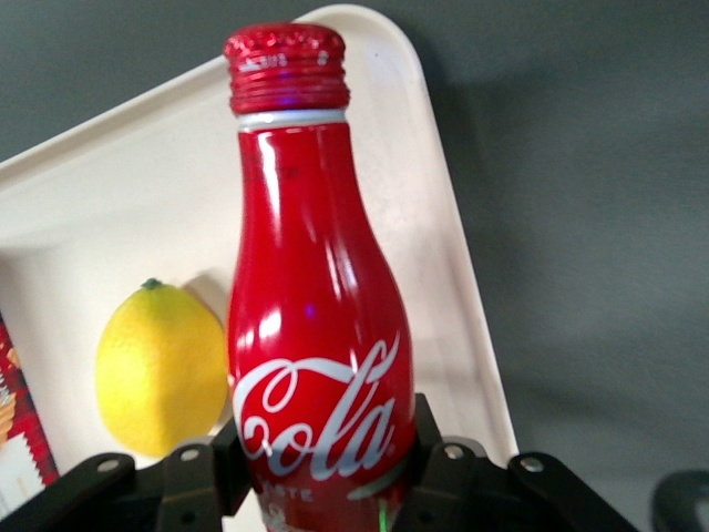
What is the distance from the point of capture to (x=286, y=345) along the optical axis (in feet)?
0.306

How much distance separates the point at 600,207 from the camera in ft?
0.503

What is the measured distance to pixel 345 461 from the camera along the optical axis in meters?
0.100

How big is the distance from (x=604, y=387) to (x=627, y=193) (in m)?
0.074

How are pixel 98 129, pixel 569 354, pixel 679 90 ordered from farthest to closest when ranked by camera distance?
pixel 98 129, pixel 569 354, pixel 679 90

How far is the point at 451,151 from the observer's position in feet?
0.540

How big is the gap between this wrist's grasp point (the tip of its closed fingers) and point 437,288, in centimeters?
6.4

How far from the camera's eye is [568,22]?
0.145m

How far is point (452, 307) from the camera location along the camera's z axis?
0.570 feet

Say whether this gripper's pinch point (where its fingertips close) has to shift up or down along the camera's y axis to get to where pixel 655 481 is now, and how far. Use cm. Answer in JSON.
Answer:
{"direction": "down", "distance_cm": 3.1}

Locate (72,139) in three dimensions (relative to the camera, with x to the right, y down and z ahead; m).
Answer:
(-0.141, -0.063, 0.207)

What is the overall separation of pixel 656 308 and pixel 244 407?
0.146m

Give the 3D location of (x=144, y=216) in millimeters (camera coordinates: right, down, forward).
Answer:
(-106, -25, 210)

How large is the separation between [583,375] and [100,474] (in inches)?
6.39

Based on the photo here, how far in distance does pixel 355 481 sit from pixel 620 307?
0.118 m

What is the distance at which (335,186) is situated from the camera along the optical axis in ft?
0.307

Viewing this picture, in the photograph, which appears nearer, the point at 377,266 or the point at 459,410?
the point at 377,266

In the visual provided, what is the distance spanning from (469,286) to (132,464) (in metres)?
0.127

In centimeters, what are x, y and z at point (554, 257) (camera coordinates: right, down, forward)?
(7.4, -0.3, 16.1)

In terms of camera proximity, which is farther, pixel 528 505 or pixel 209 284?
pixel 209 284

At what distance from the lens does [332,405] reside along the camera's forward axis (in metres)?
0.095

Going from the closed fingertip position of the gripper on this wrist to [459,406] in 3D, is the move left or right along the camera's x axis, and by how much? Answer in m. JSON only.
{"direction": "right", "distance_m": 0.052}

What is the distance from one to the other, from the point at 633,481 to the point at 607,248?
3.71 inches

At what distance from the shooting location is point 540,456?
0.102 meters

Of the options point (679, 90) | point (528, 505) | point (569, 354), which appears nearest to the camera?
point (528, 505)

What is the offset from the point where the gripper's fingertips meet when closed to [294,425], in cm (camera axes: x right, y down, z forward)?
(-0.5, -1.7, -5.8)

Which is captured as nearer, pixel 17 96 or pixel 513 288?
pixel 513 288
